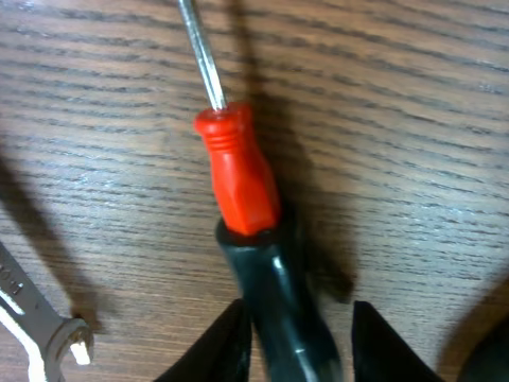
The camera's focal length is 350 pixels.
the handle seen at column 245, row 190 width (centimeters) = 1.1
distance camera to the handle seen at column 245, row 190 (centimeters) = 6.7
